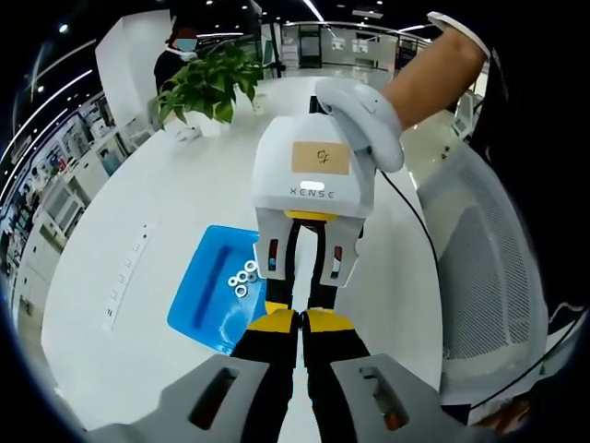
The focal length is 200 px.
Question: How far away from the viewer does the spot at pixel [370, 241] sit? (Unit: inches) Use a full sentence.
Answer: From the lens, the spot at pixel [370, 241] is about 12.3 inches away.

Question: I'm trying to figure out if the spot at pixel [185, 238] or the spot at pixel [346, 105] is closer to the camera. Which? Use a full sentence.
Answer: Weighing the spot at pixel [185, 238] against the spot at pixel [346, 105] for camera distance, the nearer is the spot at pixel [346, 105].

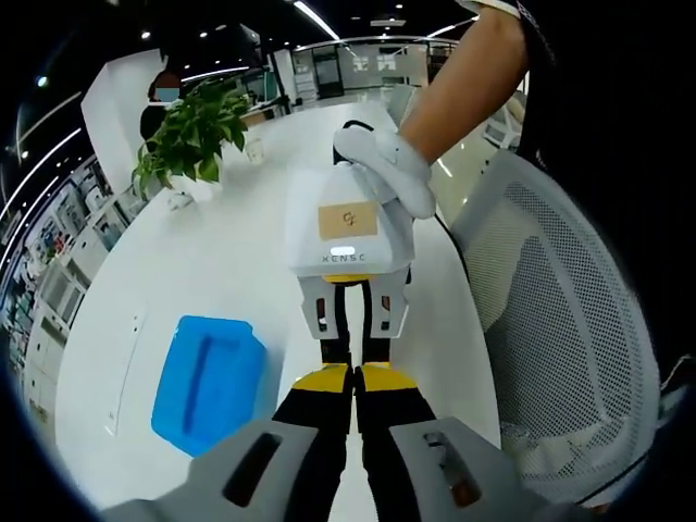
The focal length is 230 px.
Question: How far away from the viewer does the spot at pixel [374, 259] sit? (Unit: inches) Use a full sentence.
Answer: From the lens, the spot at pixel [374, 259] is about 3.8 inches away.

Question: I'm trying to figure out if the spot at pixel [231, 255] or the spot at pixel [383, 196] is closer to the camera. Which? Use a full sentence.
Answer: Weighing the spot at pixel [231, 255] against the spot at pixel [383, 196] for camera distance, the nearer is the spot at pixel [383, 196].

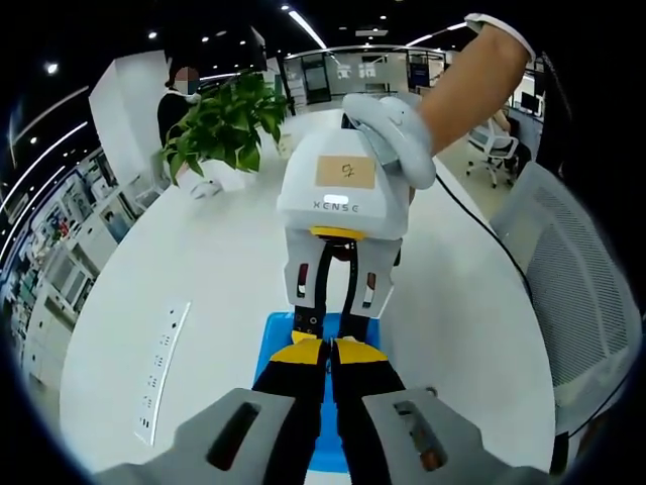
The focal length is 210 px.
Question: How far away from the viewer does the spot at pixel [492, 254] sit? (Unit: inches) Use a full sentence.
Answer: From the lens, the spot at pixel [492, 254] is about 11.5 inches away.

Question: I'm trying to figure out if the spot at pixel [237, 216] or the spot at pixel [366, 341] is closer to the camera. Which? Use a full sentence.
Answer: Weighing the spot at pixel [237, 216] against the spot at pixel [366, 341] for camera distance, the nearer is the spot at pixel [366, 341].

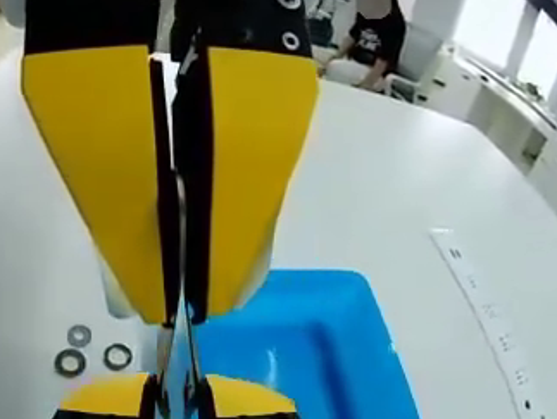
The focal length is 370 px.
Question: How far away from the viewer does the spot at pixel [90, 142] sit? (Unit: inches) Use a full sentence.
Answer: From the lens, the spot at pixel [90, 142] is about 1.9 inches away.

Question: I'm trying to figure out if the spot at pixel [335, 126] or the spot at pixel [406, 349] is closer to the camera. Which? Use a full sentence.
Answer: Weighing the spot at pixel [335, 126] against the spot at pixel [406, 349] for camera distance, the nearer is the spot at pixel [406, 349].

